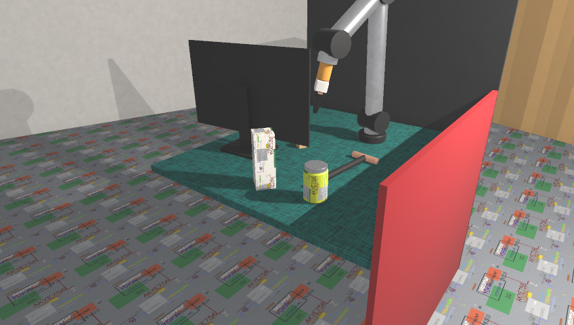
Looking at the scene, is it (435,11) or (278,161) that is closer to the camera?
(278,161)

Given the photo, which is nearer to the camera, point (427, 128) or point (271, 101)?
point (271, 101)

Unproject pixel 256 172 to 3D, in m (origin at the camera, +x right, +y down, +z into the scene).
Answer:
(-0.102, 0.036, 1.278)

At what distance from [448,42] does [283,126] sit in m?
0.846

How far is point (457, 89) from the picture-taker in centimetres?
171.3

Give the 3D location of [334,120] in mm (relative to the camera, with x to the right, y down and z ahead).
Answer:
(254, -225, 2004)

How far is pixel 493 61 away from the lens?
1.588 meters

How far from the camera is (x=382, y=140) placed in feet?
5.543

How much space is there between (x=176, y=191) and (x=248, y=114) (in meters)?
1.522

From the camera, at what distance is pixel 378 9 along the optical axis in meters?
1.463

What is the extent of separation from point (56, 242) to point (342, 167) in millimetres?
1883

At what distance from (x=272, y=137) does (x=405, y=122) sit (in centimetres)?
95.7

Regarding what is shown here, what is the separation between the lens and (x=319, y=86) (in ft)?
4.665

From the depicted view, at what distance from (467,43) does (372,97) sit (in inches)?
18.63

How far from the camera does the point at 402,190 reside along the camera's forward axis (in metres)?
0.930

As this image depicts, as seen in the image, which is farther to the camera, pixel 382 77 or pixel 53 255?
pixel 53 255

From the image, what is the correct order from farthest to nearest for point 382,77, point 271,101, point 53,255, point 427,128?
point 53,255, point 427,128, point 382,77, point 271,101

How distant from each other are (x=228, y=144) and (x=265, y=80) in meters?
0.363

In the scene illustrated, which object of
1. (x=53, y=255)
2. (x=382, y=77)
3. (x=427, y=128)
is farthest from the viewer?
(x=53, y=255)

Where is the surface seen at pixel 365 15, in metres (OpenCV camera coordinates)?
(0.295, -0.551, 1.408)

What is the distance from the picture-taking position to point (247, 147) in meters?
1.612

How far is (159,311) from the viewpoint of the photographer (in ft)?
5.813

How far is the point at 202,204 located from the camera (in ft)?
8.720
